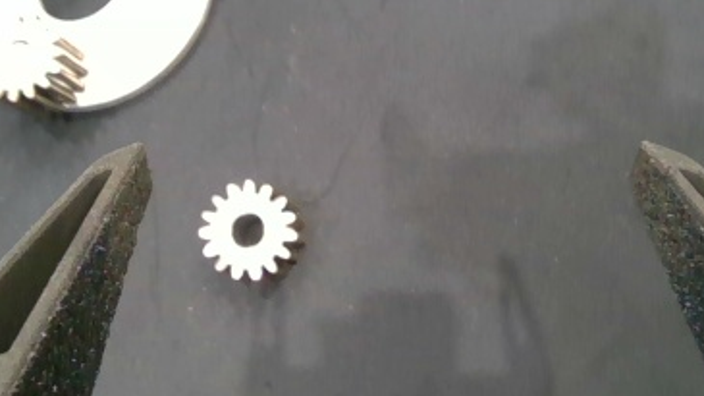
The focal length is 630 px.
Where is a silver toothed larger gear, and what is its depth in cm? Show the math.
Pixel: (249, 232)
Edge pixels: (199, 229), (296, 229)
Span in the image = 296 − 199 = 97 px
True span ≈ 4.1 cm
Distance = focal length × true span ÷ span in the image = 630 × 4.1 ÷ 97 = 26.6 cm
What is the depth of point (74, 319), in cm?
9.1
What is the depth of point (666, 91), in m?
0.278
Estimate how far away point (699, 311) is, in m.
0.103
